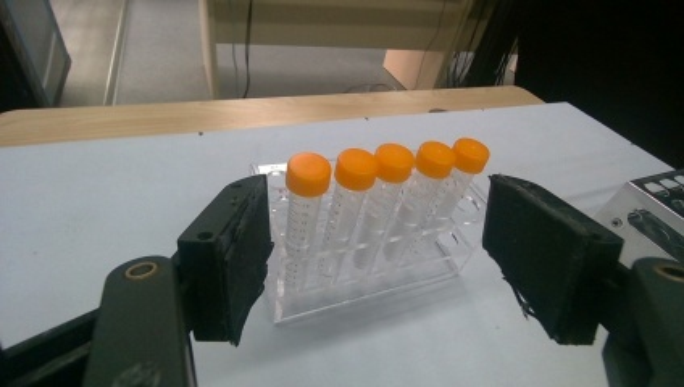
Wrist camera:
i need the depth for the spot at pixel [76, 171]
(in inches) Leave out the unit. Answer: 11.8
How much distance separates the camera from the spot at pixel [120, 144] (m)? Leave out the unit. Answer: 0.336
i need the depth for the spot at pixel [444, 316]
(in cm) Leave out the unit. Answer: 25.5
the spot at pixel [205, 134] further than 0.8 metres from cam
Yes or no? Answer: No.
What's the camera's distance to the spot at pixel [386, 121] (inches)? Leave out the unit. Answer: 17.7
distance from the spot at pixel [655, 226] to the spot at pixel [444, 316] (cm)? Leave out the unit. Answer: 19.5
